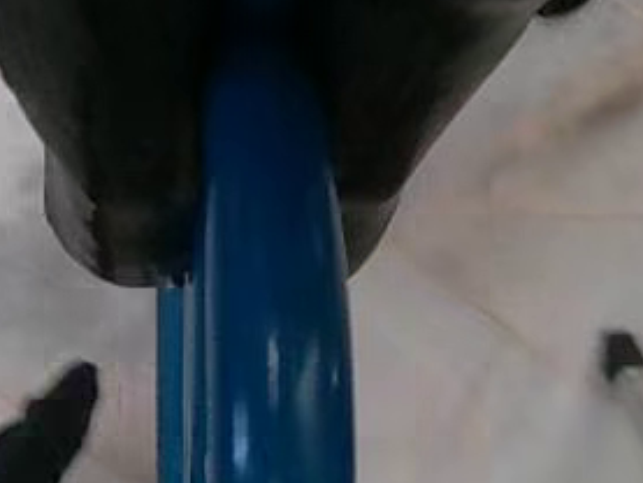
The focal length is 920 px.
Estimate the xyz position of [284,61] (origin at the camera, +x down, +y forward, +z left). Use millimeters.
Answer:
(-13, 67, 3)

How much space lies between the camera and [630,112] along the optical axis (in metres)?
0.653

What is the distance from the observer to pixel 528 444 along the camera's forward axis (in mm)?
656

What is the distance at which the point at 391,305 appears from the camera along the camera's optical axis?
0.632 m

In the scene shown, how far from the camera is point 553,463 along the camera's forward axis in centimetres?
66.0

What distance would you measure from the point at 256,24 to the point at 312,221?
0.016 metres

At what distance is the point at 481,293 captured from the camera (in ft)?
2.109

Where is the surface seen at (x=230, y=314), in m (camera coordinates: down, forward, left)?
(0.005, 0.060, 0.006)

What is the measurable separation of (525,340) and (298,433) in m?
0.611

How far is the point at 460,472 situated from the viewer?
2.128 feet

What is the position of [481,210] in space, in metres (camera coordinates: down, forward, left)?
(-0.020, 0.639, -0.106)

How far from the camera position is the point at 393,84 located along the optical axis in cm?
7.0

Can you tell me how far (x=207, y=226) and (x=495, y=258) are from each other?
0.593 meters

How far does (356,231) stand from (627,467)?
64.8 centimetres

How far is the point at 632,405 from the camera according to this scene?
2.193ft

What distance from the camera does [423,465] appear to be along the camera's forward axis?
0.643 metres

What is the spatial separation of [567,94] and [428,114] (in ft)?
1.956

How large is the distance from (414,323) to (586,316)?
121 mm
